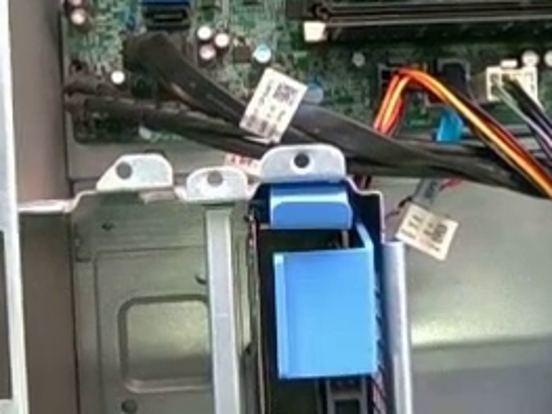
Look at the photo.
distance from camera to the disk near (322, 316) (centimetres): 17.2
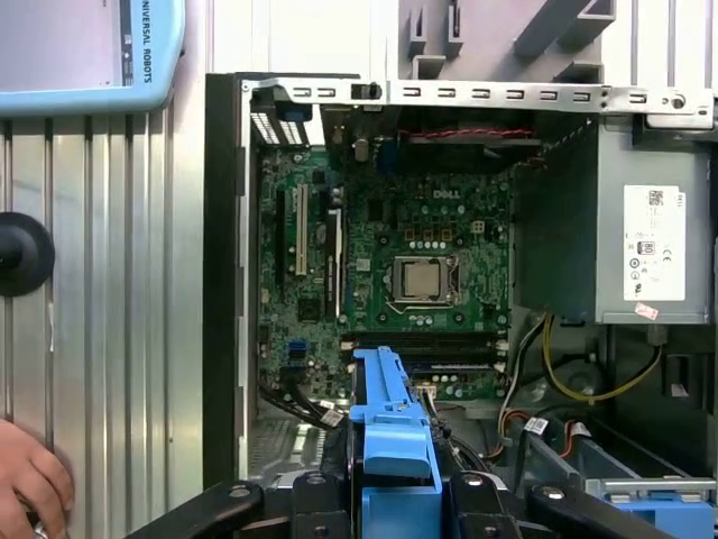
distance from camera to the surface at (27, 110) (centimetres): 41.1
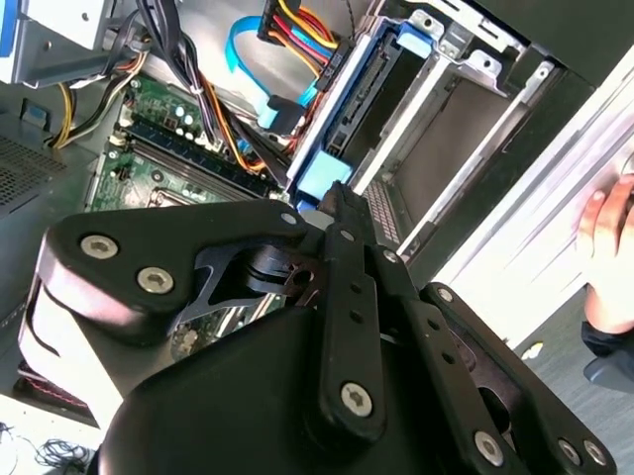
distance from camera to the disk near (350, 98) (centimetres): 21.0
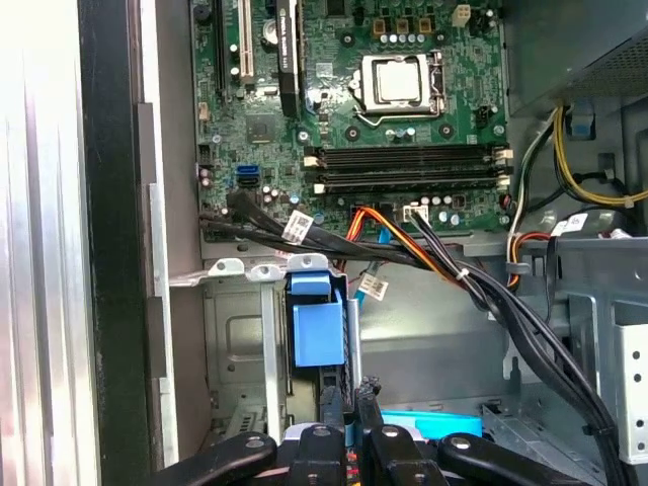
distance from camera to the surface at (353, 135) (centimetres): 31.4
